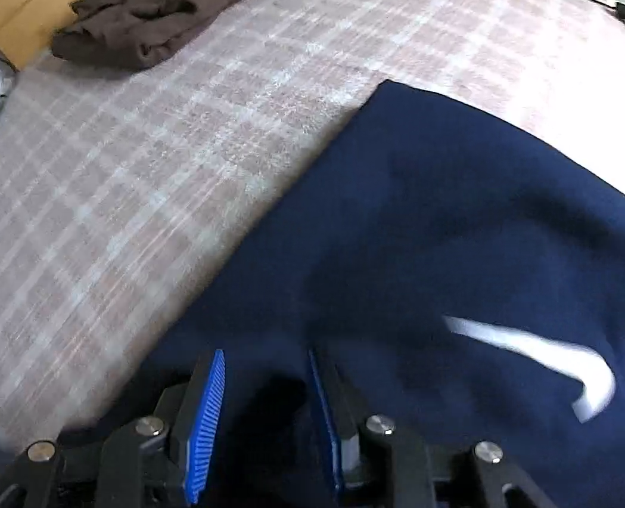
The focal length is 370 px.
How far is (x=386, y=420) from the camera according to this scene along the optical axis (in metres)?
0.075

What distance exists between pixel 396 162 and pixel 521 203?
5.9cm

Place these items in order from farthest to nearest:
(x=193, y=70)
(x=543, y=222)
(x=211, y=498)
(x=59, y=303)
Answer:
(x=193, y=70), (x=59, y=303), (x=543, y=222), (x=211, y=498)

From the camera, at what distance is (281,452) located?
11.3 centimetres

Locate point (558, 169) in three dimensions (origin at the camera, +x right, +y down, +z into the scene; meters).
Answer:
(0.116, -0.039, 0.139)

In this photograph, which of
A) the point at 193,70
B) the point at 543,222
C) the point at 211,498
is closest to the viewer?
the point at 211,498

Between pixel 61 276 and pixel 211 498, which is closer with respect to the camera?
pixel 211 498

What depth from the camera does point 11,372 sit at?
0.163 m

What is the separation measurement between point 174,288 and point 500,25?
0.296 meters

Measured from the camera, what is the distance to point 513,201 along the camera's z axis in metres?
0.142

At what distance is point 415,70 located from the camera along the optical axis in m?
0.205

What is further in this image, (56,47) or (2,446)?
(56,47)

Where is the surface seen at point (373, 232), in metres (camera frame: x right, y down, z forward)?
(0.024, -0.008, 0.144)

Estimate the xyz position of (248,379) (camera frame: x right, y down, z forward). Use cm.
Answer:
(-2.2, 4.5, 12.5)

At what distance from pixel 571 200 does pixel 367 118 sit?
10.4cm

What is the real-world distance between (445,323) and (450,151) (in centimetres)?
7.5

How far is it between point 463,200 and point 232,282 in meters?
0.101

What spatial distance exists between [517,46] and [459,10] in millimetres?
60

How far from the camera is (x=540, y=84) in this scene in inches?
7.35

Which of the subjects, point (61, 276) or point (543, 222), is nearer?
point (543, 222)

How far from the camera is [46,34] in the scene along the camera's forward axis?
1.196ft

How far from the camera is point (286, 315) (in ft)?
0.441

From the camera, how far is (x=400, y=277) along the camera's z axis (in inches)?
5.27
